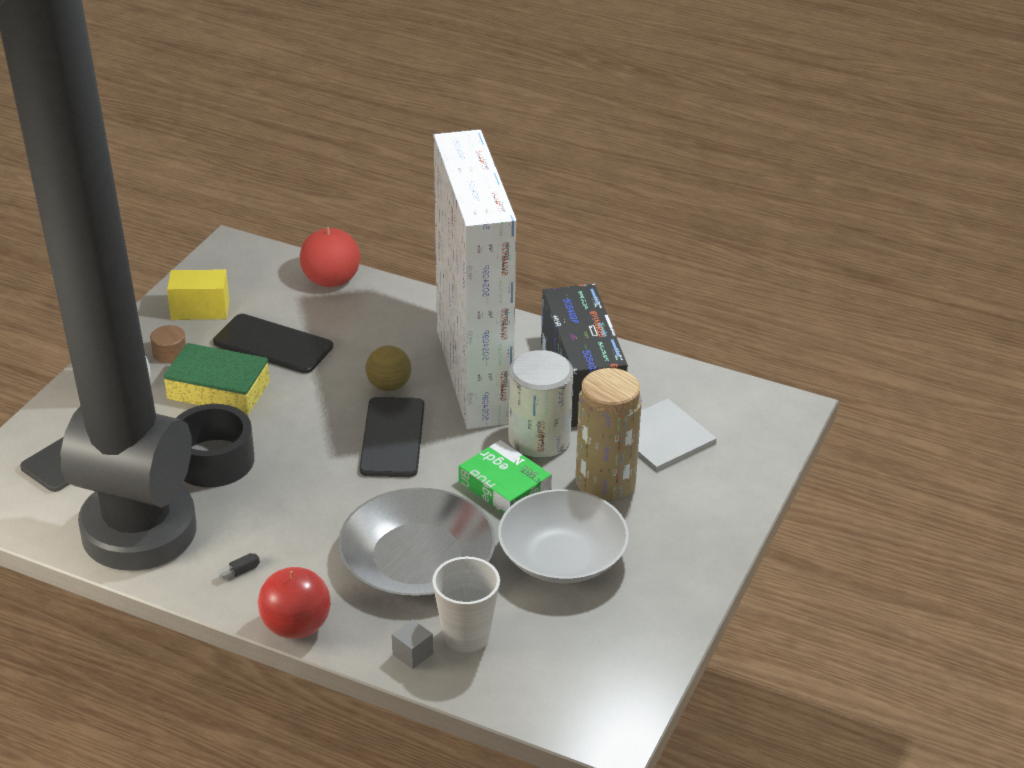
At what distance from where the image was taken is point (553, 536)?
202.6 centimetres

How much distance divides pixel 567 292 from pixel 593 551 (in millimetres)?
389

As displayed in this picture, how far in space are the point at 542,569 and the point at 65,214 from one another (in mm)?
646

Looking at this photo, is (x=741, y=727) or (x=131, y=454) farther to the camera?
(x=741, y=727)

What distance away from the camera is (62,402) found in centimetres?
221.0

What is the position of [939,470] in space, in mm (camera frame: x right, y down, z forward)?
(723, 146, 3060)

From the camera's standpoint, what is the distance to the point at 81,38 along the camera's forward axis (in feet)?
5.279

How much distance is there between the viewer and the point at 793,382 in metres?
3.245

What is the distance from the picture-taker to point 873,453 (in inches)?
121.78

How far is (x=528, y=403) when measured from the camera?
82.11 inches

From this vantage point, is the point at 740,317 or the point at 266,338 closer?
the point at 266,338

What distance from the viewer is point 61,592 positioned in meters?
2.809

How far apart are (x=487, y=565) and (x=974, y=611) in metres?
1.193

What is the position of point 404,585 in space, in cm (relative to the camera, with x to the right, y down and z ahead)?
(-11.6, 21.8, 195.9)

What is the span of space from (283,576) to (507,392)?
0.408 m

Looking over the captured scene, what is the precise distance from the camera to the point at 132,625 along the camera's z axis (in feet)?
9.038

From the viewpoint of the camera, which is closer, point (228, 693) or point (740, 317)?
point (228, 693)

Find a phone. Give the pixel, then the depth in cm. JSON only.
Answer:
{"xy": [392, 437], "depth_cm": 215.2}

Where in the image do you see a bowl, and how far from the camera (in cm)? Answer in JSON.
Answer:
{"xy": [563, 535], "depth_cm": 202.8}
